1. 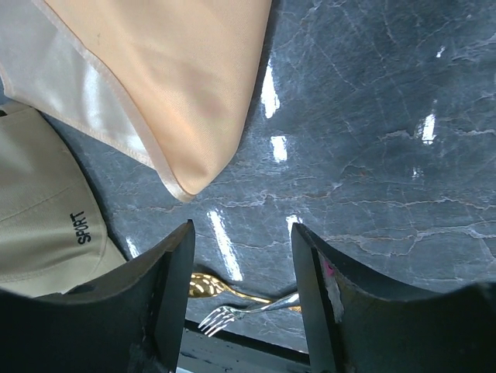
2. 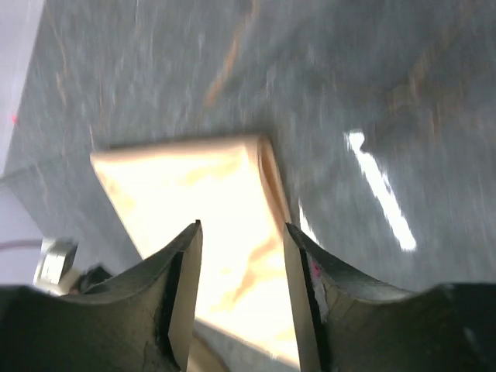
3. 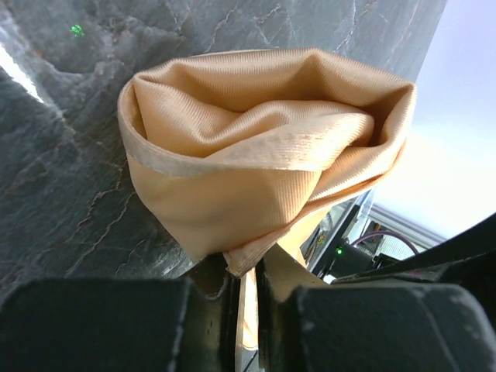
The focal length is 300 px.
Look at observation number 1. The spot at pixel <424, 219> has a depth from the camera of 16.4 cm.
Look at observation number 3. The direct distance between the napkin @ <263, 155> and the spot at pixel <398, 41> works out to 27.7 cm.
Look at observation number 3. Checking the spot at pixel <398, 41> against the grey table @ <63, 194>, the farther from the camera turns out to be the spot at pixel <398, 41>.
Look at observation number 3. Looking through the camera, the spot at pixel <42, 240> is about 7.2 cm away.
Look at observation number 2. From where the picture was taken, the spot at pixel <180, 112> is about 24.0 cm away.
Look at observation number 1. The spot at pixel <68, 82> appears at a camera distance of 21.0 cm.
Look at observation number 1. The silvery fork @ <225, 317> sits 30.4 cm from the camera.
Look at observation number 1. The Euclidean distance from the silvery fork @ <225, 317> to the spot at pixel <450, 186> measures 23.8 cm.
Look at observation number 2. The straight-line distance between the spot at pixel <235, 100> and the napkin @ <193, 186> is 9.8 cm.
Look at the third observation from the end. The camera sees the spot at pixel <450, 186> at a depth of 14.8 cm.
